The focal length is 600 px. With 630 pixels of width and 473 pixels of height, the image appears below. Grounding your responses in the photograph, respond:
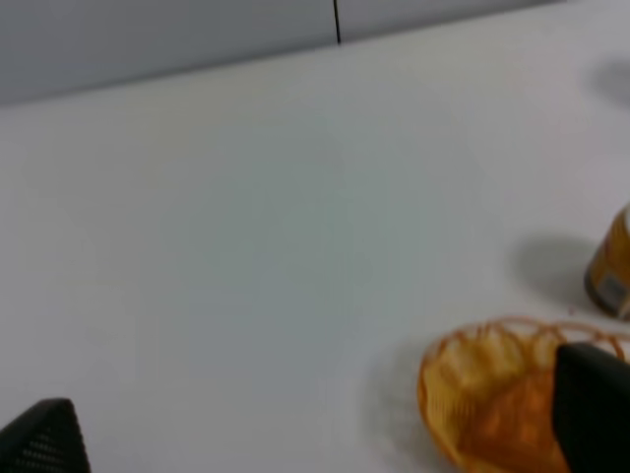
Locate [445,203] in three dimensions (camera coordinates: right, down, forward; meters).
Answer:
(0.114, -0.026, 0.520)

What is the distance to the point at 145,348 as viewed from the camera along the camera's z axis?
0.463 metres

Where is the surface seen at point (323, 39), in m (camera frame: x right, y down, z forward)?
(0.010, -0.205, 0.639)

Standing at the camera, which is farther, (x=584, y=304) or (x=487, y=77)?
(x=487, y=77)

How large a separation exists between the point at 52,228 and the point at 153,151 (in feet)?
0.392

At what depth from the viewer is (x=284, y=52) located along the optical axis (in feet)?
2.134

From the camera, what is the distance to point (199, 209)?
54.5 centimetres

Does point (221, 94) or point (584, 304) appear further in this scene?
point (221, 94)

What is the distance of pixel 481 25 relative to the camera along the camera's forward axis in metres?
0.660

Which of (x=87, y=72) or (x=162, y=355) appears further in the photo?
(x=87, y=72)

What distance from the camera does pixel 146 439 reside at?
41.9 cm

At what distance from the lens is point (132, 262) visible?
1.691 feet

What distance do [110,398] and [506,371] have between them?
0.924 feet

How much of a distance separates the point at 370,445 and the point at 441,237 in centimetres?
18.1

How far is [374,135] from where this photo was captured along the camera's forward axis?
0.579 meters

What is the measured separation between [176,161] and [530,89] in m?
0.355

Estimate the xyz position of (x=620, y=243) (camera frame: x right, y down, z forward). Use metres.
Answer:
(0.205, 0.007, 0.404)

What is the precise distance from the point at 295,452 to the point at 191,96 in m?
0.399

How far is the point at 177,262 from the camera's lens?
51.0 cm

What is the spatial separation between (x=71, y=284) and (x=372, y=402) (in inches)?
10.68

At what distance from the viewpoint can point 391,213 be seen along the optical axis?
1.702ft
